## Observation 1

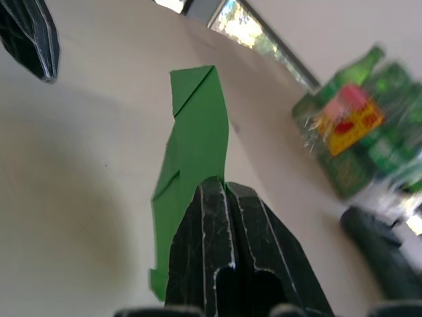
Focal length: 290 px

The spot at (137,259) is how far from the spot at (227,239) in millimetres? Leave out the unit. 142
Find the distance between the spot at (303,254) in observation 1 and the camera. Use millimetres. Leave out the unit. 63
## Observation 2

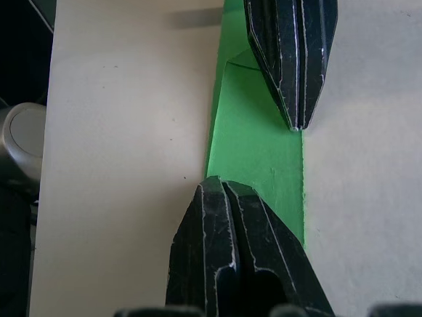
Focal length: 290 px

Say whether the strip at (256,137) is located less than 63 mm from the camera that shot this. no
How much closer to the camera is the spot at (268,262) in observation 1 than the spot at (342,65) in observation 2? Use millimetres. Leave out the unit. 61
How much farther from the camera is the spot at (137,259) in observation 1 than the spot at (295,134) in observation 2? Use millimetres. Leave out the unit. 77
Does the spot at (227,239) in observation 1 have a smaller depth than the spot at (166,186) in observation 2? yes
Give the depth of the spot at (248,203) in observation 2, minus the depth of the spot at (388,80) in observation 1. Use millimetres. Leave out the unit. -324
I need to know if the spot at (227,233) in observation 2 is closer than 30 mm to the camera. no
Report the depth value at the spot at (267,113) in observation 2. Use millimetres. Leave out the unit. 114
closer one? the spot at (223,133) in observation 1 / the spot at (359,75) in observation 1 spot at (223,133) in observation 1
